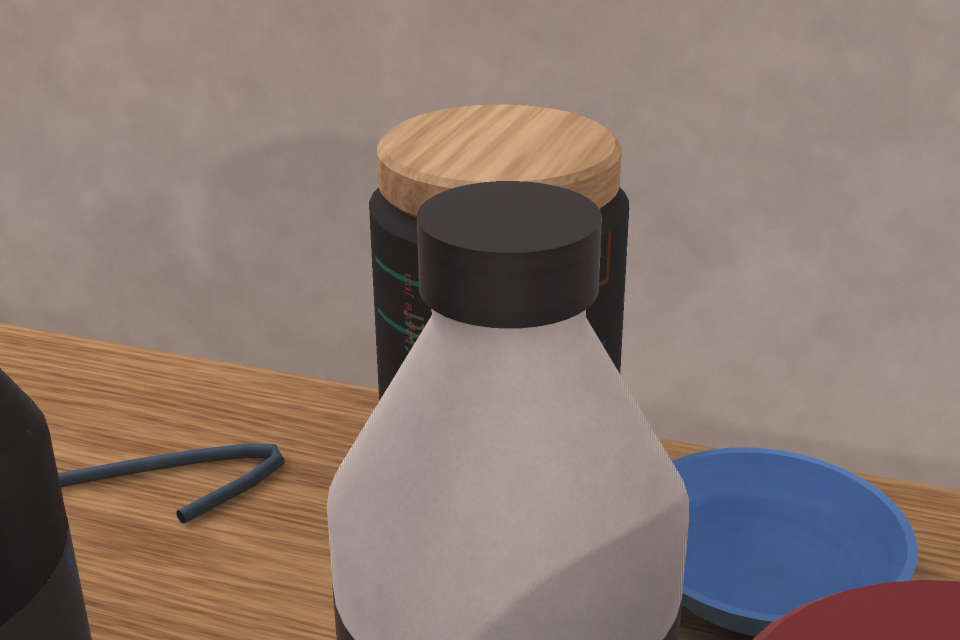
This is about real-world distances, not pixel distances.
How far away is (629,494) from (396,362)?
187 mm

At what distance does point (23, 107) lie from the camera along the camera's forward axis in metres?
0.74

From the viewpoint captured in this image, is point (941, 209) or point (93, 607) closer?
point (93, 607)

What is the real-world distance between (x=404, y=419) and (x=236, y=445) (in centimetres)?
26.7

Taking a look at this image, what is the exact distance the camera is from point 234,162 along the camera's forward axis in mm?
708

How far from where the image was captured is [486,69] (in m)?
0.63

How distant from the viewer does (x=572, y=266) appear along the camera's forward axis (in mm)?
190

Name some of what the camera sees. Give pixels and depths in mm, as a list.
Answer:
- bowl (783, 535): 408 mm

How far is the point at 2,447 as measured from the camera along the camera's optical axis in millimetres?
202

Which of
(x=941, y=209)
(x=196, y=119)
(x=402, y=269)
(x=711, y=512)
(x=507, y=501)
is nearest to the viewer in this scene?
(x=507, y=501)

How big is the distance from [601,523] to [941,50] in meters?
0.43

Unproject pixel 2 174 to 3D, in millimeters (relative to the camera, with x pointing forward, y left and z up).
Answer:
(769, 301, 92)

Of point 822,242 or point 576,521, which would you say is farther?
point 822,242

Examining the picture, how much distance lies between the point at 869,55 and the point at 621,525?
1.404 feet

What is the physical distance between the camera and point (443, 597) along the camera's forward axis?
0.643ft

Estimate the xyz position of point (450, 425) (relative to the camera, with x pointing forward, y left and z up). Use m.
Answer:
(0.197, 0.005, -0.017)

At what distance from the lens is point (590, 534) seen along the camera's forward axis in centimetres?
19.7

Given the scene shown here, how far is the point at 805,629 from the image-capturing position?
153mm
